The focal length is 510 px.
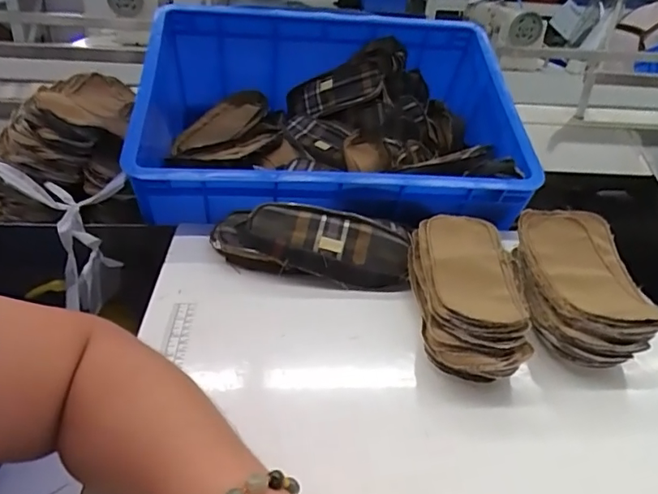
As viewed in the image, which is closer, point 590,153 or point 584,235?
point 584,235

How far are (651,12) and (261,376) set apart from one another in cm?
254.3

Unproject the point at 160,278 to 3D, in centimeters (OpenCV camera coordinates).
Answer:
(-17.9, 3.3, 53.7)

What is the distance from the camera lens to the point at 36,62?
880 mm

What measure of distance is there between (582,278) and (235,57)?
24.69 inches

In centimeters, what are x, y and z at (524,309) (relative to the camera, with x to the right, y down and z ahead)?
(17.9, 5.7, 47.3)

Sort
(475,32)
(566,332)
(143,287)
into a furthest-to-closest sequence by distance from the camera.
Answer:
(475,32), (143,287), (566,332)

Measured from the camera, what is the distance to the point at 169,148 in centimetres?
78.2

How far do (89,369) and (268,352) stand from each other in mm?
190

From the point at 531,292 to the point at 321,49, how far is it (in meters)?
0.518

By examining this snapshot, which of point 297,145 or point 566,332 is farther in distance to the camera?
point 297,145

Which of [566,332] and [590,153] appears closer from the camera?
[566,332]

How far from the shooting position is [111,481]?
0.297 meters

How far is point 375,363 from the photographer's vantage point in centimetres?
47.3

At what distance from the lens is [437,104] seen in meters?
0.880

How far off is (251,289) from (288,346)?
0.088 meters

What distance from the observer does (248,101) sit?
0.861m

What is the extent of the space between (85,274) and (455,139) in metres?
0.565

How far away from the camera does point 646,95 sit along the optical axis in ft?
3.459

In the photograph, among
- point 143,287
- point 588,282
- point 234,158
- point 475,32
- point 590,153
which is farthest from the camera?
point 590,153

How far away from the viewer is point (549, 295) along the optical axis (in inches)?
20.06

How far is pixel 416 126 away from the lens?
82.7cm

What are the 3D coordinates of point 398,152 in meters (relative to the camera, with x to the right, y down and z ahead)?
(0.107, -0.145, 0.786)
